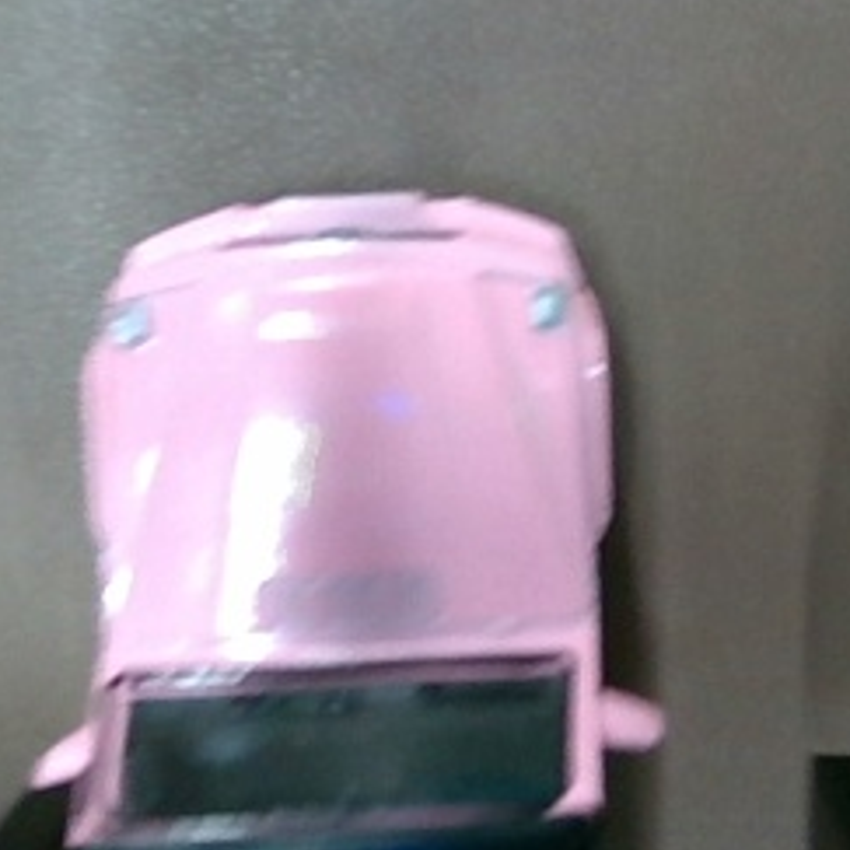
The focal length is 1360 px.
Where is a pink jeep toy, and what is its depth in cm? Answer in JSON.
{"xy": [334, 760], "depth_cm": 12.4}
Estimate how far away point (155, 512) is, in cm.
13.1
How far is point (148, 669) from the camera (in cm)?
12.9
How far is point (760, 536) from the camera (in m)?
0.157
